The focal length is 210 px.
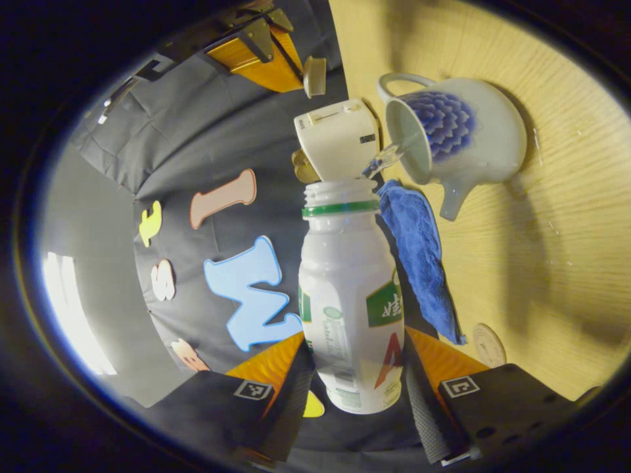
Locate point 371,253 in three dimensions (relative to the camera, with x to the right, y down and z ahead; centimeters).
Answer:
(2.5, 0.9, 9.1)

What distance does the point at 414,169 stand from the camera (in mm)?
114

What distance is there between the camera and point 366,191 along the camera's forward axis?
0.093 metres

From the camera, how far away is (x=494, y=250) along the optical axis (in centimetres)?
14.4

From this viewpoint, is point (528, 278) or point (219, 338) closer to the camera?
point (528, 278)

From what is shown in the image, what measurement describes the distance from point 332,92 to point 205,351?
112.3 centimetres

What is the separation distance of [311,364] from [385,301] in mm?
69

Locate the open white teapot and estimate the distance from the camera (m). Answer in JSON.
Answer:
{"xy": [470, 141], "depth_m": 0.068}

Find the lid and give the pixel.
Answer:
(314,76)

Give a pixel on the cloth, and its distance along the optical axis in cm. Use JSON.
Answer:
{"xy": [421, 257], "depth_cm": 33.5}

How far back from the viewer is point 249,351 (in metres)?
0.610

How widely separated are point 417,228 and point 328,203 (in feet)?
0.969

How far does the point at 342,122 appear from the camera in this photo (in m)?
0.353

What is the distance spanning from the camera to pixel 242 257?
2.062ft

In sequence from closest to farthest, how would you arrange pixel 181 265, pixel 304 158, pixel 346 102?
pixel 346 102 → pixel 304 158 → pixel 181 265

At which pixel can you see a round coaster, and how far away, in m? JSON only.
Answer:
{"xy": [488, 344], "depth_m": 0.170}

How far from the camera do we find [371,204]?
0.093 metres

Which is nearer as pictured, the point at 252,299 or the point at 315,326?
the point at 315,326

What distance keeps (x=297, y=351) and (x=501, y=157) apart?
6.45 inches

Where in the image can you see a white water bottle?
(351, 282)

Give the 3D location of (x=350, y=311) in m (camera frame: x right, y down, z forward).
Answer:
(0.014, 0.038, 0.087)

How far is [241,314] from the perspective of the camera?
0.622 meters
